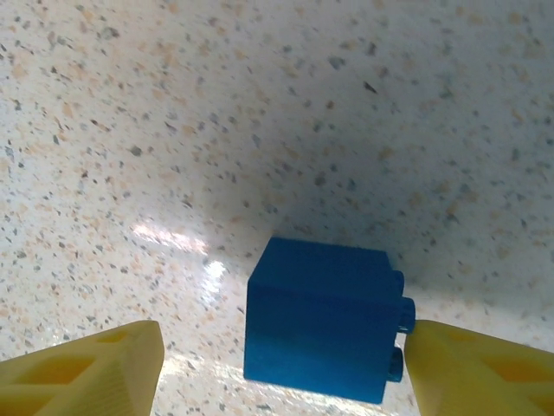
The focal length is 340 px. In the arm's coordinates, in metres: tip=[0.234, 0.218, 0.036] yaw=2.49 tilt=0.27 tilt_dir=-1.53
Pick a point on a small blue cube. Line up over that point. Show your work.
Small blue cube: pixel (320, 321)
Going straight down, the gripper lands at: (283, 337)
Gap right in the image ≈ 0.011 m
Gap up in the image ≈ 0.009 m
Image right, in the arm's axes = (cos(yaw), sin(yaw)) = (cos(2.49), sin(2.49)) = (-0.795, 0.606)
Image up, in the arm's axes = (-sin(yaw), cos(yaw)) = (-0.606, -0.795)
Move = gap right × image right + gap up × image up = 0.011 × (-0.795, 0.606) + 0.009 × (-0.606, -0.795) = (-0.014, 0.000) m
New position = tip + move = (0.234, 0.218) + (-0.014, 0.000) = (0.220, 0.218) m
Length of the move = √((-0.014)² + 0.000²) = 0.014 m
Lined up before the move (within 0.02 m)? 0.014 < 0.02, so yes
